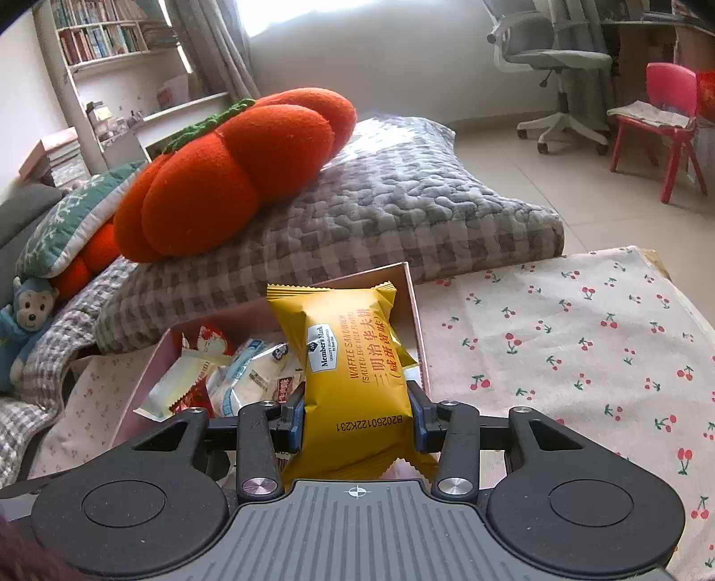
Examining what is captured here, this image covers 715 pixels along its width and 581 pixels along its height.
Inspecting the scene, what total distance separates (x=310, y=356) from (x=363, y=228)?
0.708ft

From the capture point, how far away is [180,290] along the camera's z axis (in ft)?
1.19

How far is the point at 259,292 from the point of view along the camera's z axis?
0.34 meters

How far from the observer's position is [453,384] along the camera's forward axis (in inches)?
8.58

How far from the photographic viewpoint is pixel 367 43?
1.50 meters

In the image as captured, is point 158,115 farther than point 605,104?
No

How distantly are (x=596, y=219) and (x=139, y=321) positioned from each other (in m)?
1.17

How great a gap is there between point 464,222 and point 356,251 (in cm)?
10.6

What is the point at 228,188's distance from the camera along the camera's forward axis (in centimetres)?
29.2

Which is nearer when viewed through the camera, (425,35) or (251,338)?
(251,338)

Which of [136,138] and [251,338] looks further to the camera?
[136,138]

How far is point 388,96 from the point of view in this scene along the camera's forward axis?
5.631ft

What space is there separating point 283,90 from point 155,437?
217.9cm

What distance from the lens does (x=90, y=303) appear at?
1.547 ft

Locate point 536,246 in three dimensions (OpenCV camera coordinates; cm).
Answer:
(17.3, -6.1, 28.7)

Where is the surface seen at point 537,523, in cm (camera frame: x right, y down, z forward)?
(3.0, 3.6, 4.2)

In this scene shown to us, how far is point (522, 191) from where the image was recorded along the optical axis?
42.09 inches

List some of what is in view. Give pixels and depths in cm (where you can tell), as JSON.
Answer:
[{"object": "cherry-print cloth", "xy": [559, 340], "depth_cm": 21.1}, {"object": "yellow waffle sandwich pack", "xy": [353, 358], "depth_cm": 12.0}, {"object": "box", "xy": [412, 313]}]
